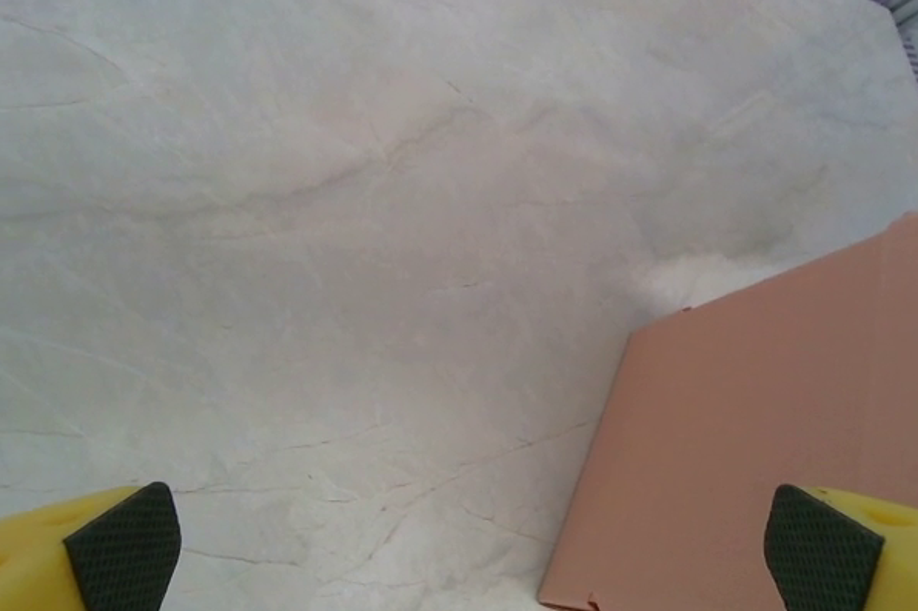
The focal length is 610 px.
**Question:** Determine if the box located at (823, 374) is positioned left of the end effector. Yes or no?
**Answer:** no

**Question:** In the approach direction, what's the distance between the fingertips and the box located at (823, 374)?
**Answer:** roughly 10.1 cm

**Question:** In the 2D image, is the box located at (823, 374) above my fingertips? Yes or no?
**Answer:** yes

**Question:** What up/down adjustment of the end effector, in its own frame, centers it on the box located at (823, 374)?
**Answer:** down by 4.2 cm

